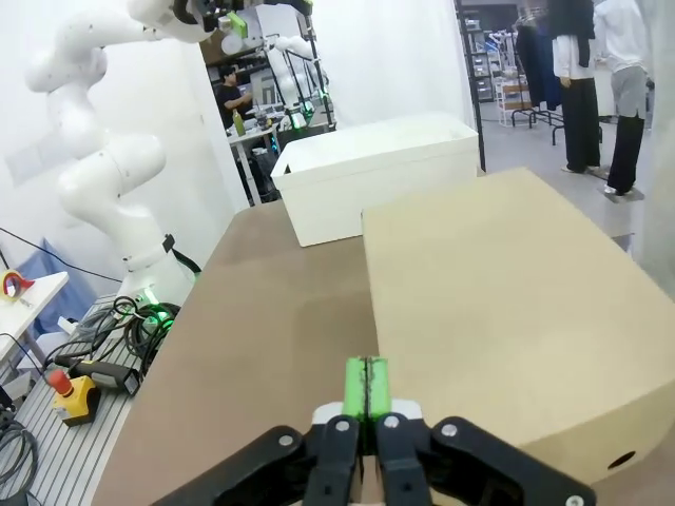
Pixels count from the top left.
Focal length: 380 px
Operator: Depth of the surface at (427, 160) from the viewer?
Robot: around 23.3 inches
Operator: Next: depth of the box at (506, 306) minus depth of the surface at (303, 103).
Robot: around -108.7 inches
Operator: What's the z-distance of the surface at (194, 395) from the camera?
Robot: around 16.6 inches
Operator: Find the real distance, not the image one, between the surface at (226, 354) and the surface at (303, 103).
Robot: around 115.4 inches
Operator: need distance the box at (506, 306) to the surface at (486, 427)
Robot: around 4.1 inches
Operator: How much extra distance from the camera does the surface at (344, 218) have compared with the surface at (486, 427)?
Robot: around 18.5 inches
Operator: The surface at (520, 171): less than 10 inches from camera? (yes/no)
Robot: no
